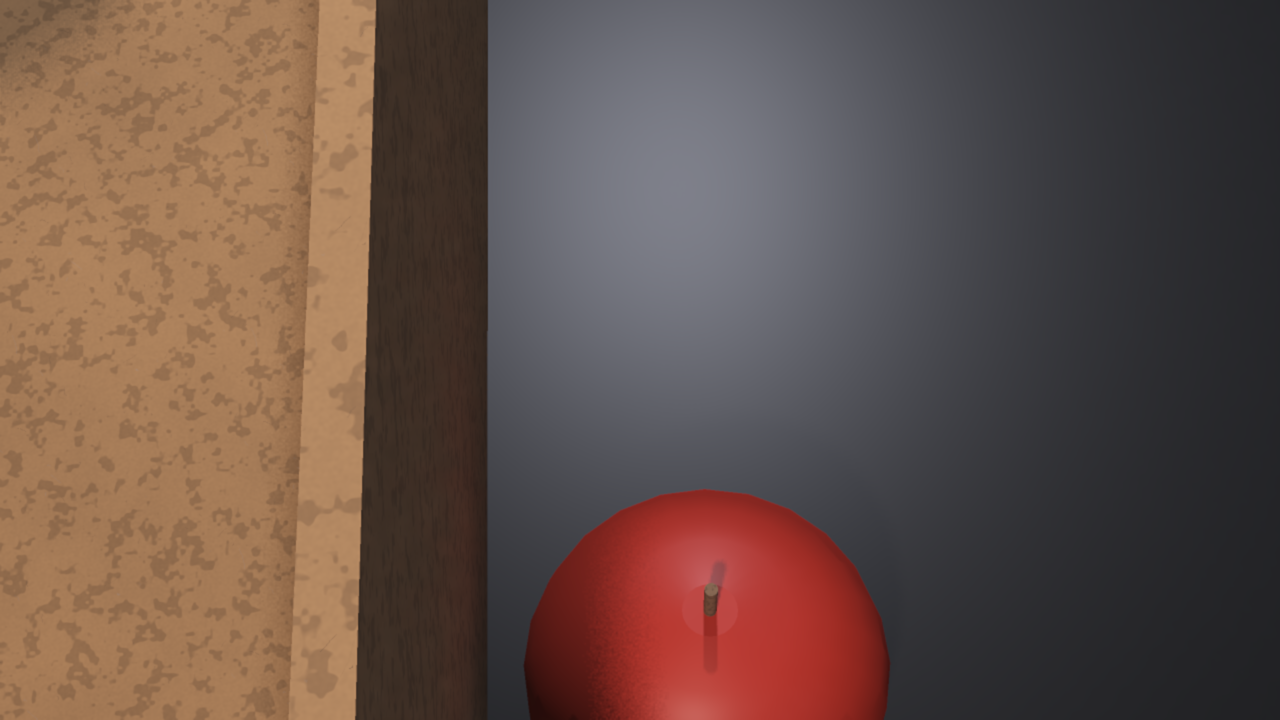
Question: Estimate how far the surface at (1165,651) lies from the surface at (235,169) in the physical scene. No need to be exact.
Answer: roughly 24 cm

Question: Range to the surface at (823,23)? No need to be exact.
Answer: roughly 56 cm

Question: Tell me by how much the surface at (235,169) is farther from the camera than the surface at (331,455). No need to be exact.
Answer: roughly 28 cm

